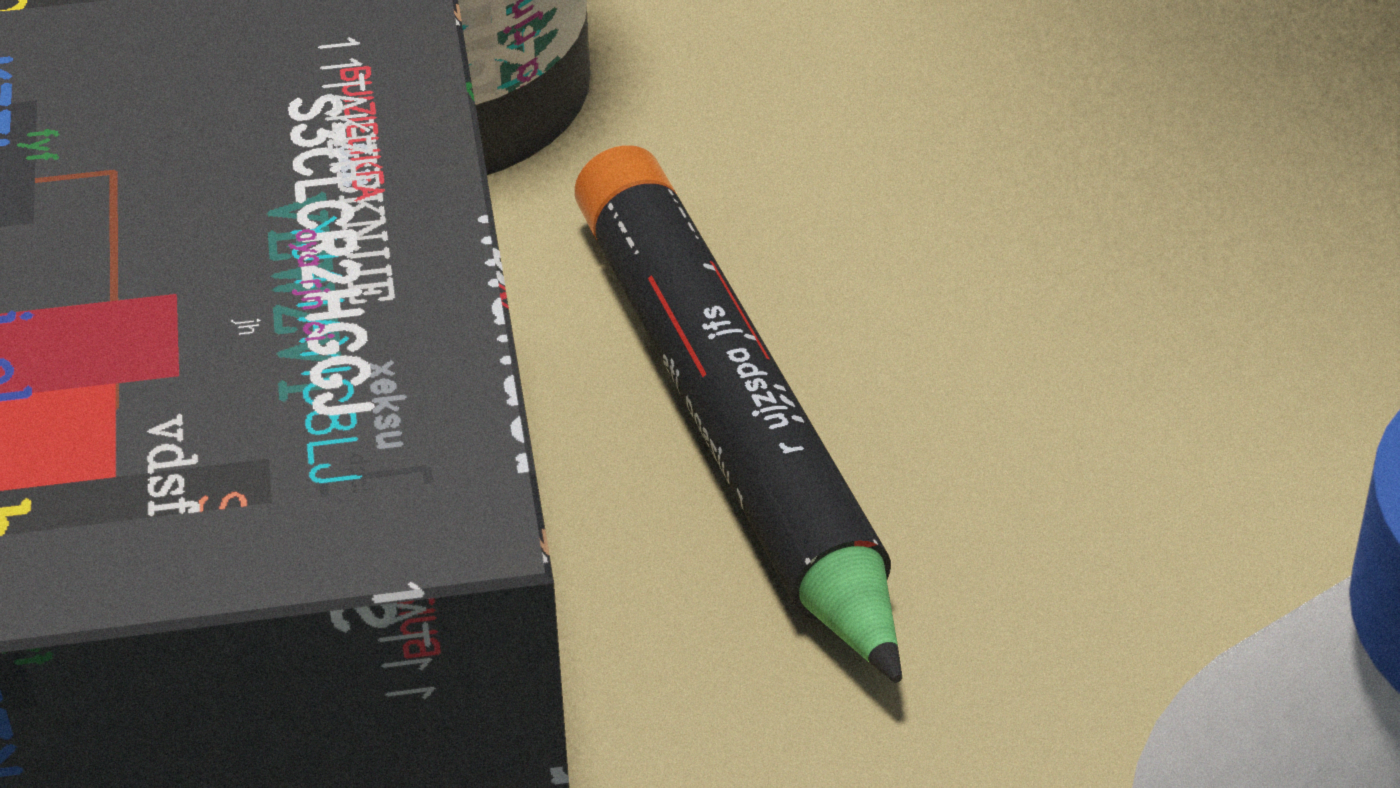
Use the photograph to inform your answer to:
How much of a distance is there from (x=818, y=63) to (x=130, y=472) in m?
0.213

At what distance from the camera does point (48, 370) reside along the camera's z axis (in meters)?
0.308

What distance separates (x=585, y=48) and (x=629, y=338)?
0.065 meters

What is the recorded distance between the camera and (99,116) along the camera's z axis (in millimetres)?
342

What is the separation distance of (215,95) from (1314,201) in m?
0.192

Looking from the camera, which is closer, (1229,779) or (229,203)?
(1229,779)

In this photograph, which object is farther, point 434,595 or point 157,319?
point 157,319

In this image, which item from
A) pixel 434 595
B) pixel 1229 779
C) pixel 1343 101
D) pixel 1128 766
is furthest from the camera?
pixel 1343 101

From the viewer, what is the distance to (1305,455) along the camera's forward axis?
407mm

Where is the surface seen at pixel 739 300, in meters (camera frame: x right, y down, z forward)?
(0.006, -0.014, 0.419)

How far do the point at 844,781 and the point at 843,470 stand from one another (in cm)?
5.8

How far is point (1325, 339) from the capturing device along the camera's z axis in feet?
1.398

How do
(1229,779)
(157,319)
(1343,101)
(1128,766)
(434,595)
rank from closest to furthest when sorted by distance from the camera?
(1229,779) → (434,595) → (157,319) → (1128,766) → (1343,101)

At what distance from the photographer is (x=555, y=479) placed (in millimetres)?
406

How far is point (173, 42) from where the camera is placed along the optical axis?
0.354 meters

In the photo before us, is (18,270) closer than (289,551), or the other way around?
(289,551)

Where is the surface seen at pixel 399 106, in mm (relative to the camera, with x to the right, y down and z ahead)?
(-37, -36, 343)

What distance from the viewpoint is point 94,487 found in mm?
294

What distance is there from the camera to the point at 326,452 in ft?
0.976

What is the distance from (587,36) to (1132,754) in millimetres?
170

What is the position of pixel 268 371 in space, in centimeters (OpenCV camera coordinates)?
(-4.8, -0.2, 30.7)

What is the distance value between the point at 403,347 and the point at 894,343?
13.3cm

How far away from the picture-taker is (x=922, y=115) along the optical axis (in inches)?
18.48
